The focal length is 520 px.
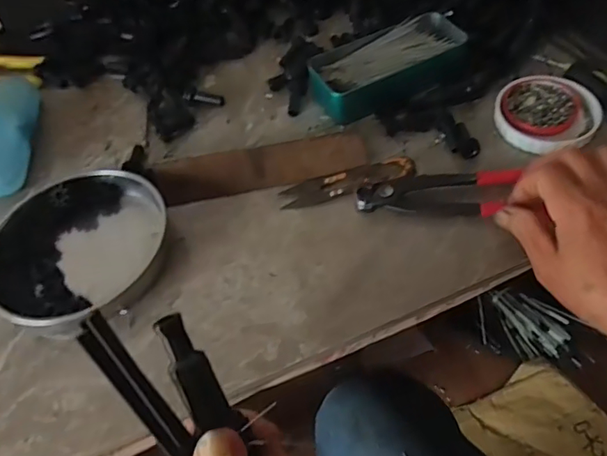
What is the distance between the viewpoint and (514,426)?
1.031 m

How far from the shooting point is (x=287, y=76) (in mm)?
537

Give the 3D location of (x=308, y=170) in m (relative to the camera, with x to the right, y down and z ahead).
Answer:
(0.005, -0.051, 0.457)

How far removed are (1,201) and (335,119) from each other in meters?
0.320

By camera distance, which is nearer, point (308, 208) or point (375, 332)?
point (375, 332)

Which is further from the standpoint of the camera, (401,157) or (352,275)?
(401,157)

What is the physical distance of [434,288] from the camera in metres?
0.380

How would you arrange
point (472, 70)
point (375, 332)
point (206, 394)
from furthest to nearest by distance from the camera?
point (472, 70) > point (375, 332) > point (206, 394)

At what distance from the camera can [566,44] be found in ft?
1.734

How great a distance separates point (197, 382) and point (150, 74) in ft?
1.367

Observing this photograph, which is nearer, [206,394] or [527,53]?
[206,394]

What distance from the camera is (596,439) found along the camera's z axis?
3.261 feet

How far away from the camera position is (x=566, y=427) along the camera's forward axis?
39.64 inches

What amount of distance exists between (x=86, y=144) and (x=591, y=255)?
46.0cm

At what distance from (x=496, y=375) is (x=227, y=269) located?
0.890 meters

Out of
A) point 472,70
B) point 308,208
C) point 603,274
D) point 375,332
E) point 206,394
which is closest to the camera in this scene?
point 206,394

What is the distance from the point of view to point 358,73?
1.627 ft

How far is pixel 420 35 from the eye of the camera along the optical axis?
526 mm

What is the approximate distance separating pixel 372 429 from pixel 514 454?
68.9cm

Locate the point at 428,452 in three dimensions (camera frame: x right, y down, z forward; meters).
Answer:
(0.114, 0.204, 0.462)

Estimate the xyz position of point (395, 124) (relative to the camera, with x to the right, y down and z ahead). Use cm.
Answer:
(8.7, -9.8, 48.4)

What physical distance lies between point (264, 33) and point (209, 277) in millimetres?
323

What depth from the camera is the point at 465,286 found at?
14.93 inches
